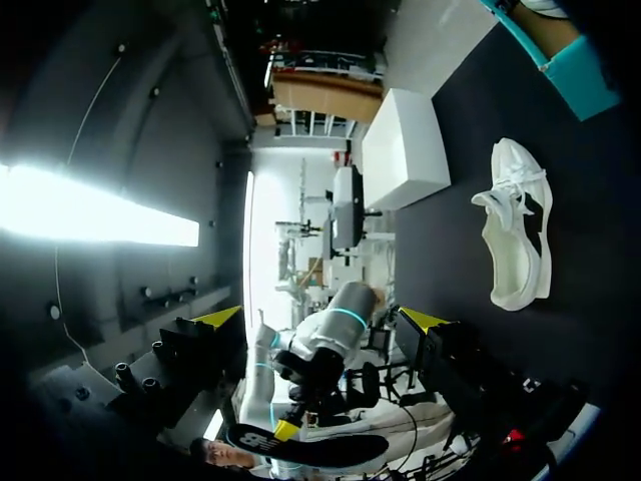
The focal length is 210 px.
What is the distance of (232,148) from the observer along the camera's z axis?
4.636m

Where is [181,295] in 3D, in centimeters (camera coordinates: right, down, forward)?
(-234.3, 97.9, 289.3)

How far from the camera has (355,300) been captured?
0.438 meters

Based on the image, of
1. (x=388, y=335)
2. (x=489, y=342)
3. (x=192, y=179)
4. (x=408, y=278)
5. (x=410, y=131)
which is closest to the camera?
(x=489, y=342)

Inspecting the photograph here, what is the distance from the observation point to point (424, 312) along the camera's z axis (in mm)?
599

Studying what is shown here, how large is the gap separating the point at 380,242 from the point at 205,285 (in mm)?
3631

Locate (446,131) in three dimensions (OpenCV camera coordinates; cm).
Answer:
(34.7, -29.3, 46.7)

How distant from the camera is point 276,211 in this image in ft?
15.041

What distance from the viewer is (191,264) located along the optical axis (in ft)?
11.426

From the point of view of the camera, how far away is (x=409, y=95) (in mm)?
488

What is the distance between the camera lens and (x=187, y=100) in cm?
254.5

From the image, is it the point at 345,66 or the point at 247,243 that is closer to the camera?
the point at 345,66

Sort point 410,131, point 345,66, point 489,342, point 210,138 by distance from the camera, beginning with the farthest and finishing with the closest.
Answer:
point 210,138, point 345,66, point 410,131, point 489,342

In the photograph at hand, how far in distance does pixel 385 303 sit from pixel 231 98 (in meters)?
4.537

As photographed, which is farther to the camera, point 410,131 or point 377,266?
point 377,266

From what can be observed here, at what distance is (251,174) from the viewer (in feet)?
15.207

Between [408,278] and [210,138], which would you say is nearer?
[408,278]

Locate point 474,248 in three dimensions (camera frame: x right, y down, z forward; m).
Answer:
(0.349, 0.026, 0.396)

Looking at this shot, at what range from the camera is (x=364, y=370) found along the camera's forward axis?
169.9 cm

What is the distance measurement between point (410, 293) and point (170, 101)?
12.294ft

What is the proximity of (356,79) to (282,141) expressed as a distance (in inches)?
99.05

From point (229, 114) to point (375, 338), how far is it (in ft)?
15.511

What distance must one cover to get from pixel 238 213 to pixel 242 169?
1073 mm
